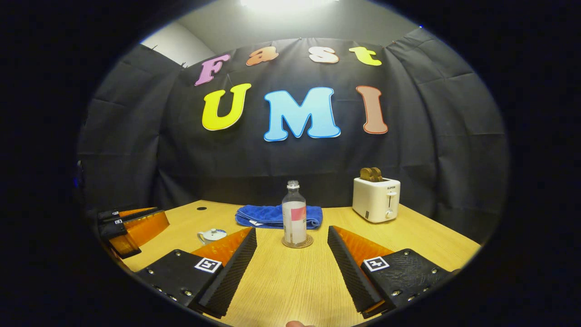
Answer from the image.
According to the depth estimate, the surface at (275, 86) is 605 mm from the camera.
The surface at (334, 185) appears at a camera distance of 574 mm.
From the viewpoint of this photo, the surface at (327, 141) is 563 mm away.
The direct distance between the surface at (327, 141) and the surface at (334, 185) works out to 208 mm.
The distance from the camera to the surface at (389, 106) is 507 mm.
